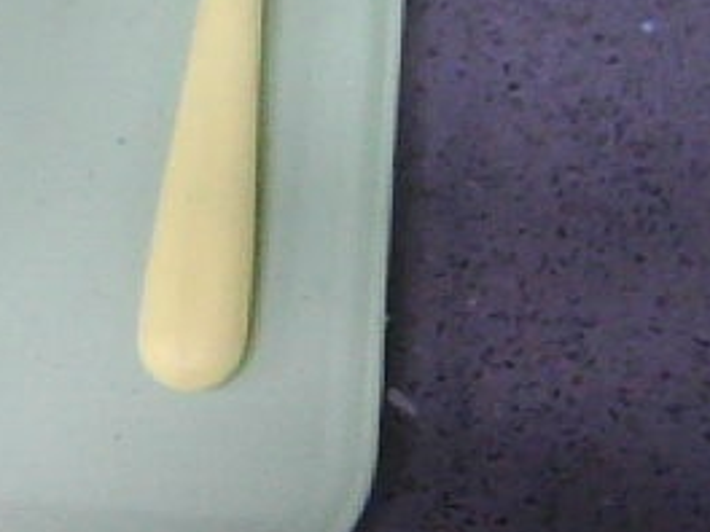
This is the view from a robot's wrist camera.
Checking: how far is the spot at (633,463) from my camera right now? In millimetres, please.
277
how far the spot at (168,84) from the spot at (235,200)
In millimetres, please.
32
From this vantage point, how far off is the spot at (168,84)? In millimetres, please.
282
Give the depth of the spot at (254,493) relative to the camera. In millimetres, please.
262
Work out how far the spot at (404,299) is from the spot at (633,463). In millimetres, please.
56
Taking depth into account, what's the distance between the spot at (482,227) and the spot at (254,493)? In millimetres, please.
74
